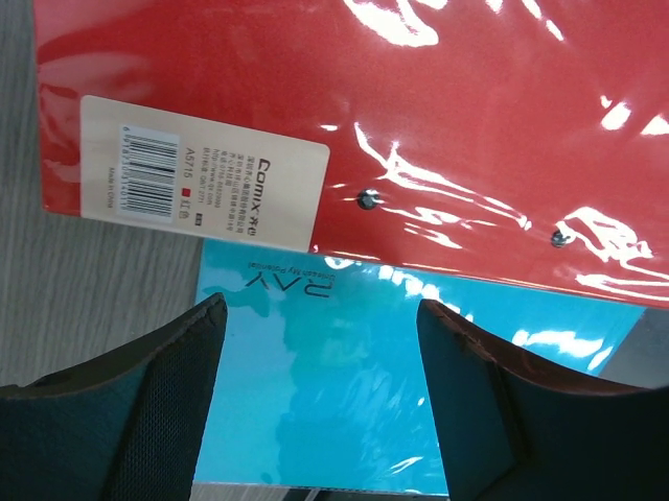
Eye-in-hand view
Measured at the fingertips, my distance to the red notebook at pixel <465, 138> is 0.078 m.
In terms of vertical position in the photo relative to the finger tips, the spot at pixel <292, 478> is further down.
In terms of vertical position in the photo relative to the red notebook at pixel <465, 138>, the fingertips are further down.
